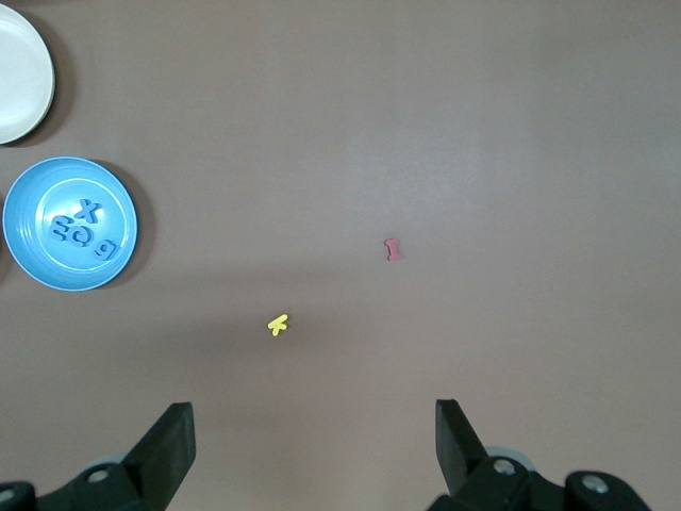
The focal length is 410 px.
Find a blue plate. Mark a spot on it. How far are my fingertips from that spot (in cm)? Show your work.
Where the fingertips would meet: at (315, 407), depth ≈ 16.4 cm
Blue plate: at (69, 218), depth ≈ 61.7 cm
Ahead = object depth - fingertip depth = 61.7 - 16.4 = 45.3 cm
Right of the fingertips ≈ -40.2 cm
Down from the fingertips ≈ -11.8 cm
Straight-line distance = sqrt(ahead^2 + right^2 + down^2) = sqrt(45.3^2 + (-40.2)^2 + (-11.8)^2) = 61.7 cm
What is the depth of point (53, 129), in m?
0.61
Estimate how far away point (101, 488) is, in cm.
9.9
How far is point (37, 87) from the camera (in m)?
0.60
